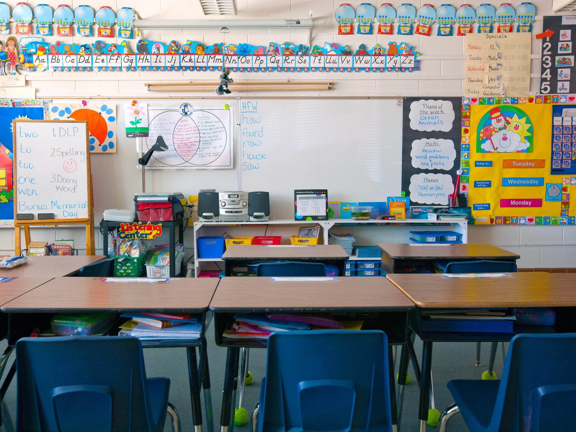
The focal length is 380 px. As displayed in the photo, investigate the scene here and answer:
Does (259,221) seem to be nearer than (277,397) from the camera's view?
No

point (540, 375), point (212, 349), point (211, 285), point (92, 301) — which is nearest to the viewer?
point (540, 375)

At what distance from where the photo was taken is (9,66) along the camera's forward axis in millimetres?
4027

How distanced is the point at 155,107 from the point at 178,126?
0.31m

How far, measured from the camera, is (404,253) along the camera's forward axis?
2.42 metres

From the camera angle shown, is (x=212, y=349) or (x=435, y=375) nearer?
(x=435, y=375)

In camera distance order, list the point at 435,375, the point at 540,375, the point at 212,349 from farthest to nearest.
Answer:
1. the point at 212,349
2. the point at 435,375
3. the point at 540,375

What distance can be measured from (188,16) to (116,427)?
13.4ft

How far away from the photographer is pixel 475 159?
4188 mm

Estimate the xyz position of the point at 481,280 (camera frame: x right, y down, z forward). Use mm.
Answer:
(876, 292, 1740)

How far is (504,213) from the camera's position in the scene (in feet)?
13.9

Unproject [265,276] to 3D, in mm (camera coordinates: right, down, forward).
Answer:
(-114, 307, 1942)

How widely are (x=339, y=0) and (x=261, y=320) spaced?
12.5ft

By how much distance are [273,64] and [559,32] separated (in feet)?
10.2

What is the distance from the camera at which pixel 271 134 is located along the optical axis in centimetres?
415

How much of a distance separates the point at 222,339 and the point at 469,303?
2.99ft

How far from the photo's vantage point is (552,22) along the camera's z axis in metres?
4.13

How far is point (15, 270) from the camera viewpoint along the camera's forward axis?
2.04m

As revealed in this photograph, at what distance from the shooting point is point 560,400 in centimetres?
108

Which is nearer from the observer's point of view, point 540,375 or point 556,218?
point 540,375

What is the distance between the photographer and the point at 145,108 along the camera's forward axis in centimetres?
409

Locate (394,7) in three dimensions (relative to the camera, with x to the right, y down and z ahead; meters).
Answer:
(1.13, -2.22, 4.10)

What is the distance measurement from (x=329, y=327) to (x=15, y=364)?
3.47 feet
